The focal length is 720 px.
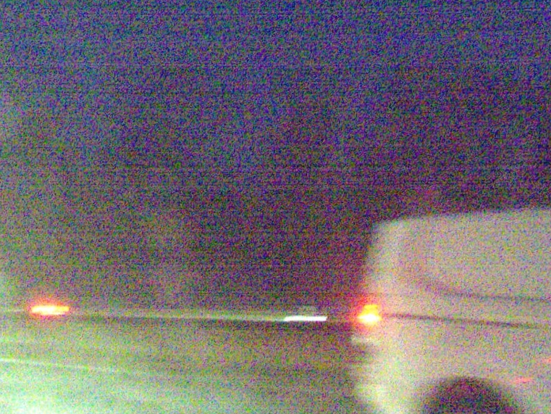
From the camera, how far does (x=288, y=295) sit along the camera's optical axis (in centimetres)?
593

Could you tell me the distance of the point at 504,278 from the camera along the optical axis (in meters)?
4.96

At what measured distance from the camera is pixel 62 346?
12679 mm

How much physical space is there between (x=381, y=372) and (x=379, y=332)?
285mm

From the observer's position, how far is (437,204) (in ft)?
17.5

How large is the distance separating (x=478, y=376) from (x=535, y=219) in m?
1.08

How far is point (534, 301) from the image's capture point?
486 cm

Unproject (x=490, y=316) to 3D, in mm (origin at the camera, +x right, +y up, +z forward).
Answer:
(1440, -718, 4952)

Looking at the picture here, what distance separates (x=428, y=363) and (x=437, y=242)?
855 millimetres

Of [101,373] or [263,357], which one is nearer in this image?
[263,357]

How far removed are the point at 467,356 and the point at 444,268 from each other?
0.62m

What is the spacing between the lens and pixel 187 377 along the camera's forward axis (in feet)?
35.0

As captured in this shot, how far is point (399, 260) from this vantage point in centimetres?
547

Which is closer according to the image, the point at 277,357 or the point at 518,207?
the point at 518,207

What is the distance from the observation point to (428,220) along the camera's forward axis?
5411 millimetres

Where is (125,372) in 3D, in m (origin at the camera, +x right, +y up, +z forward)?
(-2.44, -2.61, 11.43)

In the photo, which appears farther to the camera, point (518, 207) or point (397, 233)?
point (397, 233)

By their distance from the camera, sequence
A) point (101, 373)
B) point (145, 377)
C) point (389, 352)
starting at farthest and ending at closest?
point (145, 377) → point (101, 373) → point (389, 352)

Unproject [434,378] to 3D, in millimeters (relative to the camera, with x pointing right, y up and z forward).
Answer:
(1115, -1169, 5099)

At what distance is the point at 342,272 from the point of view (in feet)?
18.8

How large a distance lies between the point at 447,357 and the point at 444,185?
1.16m

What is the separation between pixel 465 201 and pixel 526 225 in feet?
1.37

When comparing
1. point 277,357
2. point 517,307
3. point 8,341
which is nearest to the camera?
point 517,307
